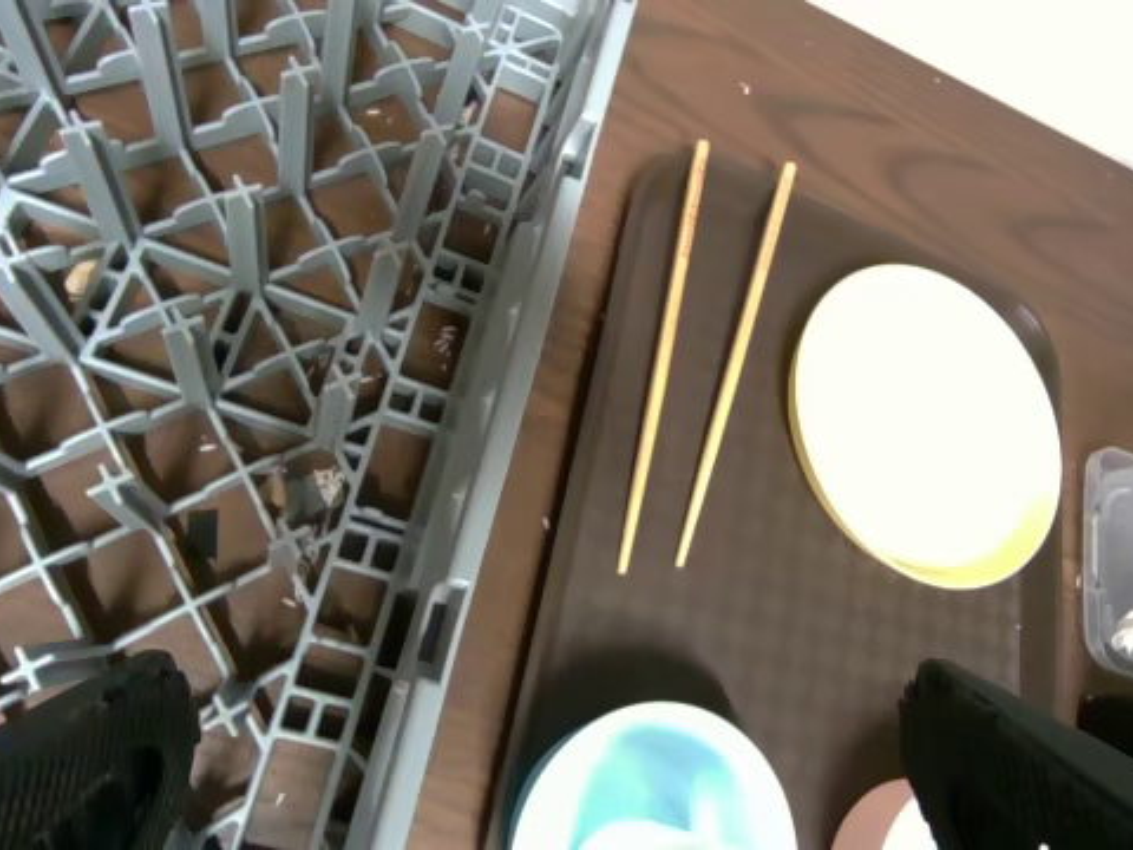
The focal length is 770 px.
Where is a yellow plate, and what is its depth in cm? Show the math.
Position in the image: (926, 433)
Endpoints: (848, 277), (999, 579)
Apparent size = sqrt((999 - 848)^2 + (579 - 277)^2) = 338 px
Actual size: about 18.6 cm
Distance = focal length * actual size / apparent size = 770 * 18.6 / 338 = 42.4 cm
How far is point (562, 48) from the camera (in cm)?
40.8
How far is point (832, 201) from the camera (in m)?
0.474
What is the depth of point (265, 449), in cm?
32.0
